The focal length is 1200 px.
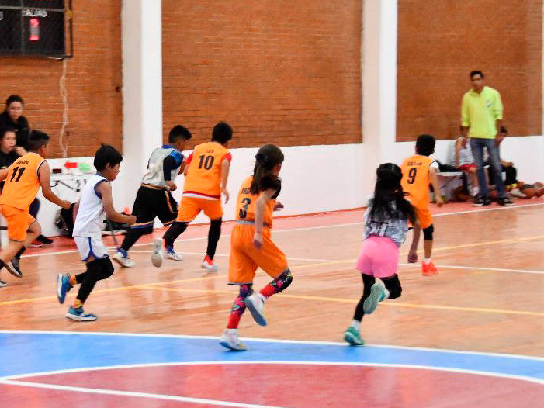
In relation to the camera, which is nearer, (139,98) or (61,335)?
(61,335)

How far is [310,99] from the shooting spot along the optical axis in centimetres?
2134

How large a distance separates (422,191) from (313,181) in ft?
26.3

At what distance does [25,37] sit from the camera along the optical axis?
17149mm

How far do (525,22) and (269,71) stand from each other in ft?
23.2

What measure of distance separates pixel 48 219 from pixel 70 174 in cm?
73

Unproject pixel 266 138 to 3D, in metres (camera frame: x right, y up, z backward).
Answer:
(-0.09, 1.12, -20.51)

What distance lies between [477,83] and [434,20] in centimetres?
148

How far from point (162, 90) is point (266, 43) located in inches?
97.7

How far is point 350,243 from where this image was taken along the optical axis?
16.7 m

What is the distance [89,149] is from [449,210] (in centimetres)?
683

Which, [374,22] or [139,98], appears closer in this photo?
[139,98]

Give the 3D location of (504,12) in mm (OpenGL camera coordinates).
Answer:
(4712, 3899, -24581)

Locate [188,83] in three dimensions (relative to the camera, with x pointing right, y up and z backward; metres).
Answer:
(-1.34, 1.95, -19.30)

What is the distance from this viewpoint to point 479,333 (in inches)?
391

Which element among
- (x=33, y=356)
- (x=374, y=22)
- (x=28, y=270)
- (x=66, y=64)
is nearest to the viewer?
(x=33, y=356)

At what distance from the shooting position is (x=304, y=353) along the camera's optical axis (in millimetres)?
9138

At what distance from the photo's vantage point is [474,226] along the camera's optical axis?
18709mm

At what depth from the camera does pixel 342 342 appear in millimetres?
9566

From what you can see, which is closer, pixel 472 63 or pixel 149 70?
pixel 149 70

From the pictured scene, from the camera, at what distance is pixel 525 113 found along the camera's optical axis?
25293 millimetres

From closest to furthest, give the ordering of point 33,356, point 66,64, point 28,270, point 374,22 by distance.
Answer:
point 33,356 → point 28,270 → point 66,64 → point 374,22

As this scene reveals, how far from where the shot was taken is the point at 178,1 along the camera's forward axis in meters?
19.0
